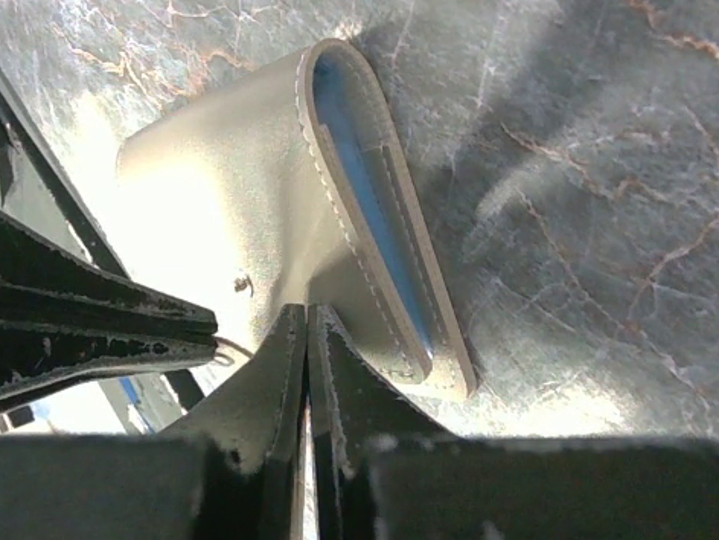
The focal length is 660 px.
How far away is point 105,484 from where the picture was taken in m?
0.032

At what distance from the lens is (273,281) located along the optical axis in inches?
6.15

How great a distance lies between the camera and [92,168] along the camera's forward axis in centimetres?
27.5

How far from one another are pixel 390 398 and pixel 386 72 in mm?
65

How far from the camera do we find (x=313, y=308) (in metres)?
0.138

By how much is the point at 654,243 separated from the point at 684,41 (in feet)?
0.097

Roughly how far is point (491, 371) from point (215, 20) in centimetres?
10.7

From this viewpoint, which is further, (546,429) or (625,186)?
(546,429)

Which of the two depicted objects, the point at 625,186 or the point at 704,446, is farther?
the point at 625,186

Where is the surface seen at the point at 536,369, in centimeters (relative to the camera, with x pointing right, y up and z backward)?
(3.4, -1.9, -12.9)

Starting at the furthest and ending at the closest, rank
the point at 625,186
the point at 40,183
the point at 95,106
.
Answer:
the point at 40,183
the point at 95,106
the point at 625,186

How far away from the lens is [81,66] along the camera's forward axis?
9.43 inches

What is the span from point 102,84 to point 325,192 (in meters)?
0.145

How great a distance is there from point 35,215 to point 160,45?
0.739ft

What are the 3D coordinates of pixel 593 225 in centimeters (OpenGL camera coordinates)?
(3.7, 0.7, -10.7)

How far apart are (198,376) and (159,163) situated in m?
0.124

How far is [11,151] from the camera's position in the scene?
35.9cm

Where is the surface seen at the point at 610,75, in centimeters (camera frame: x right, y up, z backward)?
(3.5, 2.8, -9.5)

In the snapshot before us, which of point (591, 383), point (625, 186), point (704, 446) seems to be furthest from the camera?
point (591, 383)

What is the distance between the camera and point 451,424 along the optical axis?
15.7cm

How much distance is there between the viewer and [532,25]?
10.0cm

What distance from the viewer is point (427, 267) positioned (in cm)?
13.5

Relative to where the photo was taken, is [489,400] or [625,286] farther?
[489,400]
